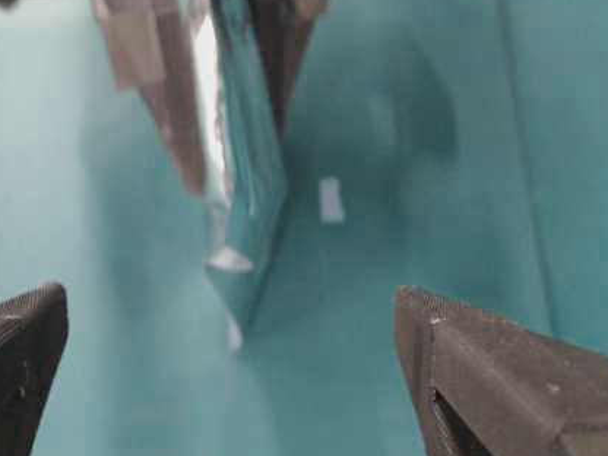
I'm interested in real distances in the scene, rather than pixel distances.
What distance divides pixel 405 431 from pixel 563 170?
0.135m

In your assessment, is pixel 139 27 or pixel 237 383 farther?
pixel 237 383

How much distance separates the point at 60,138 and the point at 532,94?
8.17 inches

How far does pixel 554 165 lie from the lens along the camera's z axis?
1.385 ft

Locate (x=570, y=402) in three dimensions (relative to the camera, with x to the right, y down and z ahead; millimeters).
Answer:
(27, 18, 98)

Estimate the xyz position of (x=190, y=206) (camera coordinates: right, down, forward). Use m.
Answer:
(-0.047, -0.009, 0.397)

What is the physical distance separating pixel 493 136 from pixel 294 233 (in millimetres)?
99

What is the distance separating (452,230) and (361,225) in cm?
3.9

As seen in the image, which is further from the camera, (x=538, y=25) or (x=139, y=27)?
(x=538, y=25)

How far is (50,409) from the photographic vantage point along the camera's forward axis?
36.7 centimetres

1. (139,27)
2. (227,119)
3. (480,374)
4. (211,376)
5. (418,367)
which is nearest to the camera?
(480,374)

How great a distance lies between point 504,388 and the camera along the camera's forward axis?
0.104 m

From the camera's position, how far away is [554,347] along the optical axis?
0.383ft

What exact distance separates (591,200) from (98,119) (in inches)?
8.45

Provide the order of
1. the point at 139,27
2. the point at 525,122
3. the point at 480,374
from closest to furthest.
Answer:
1. the point at 480,374
2. the point at 139,27
3. the point at 525,122

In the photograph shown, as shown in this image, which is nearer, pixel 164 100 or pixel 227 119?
pixel 227 119

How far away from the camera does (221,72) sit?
240 mm

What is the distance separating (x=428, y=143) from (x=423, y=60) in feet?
0.129

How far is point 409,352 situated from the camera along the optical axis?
0.471 feet

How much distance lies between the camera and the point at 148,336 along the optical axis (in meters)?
0.380

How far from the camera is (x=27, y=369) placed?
0.432ft

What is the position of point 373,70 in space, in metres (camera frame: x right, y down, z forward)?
(0.030, -0.069, 0.425)

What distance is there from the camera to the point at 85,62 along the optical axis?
41.1 cm
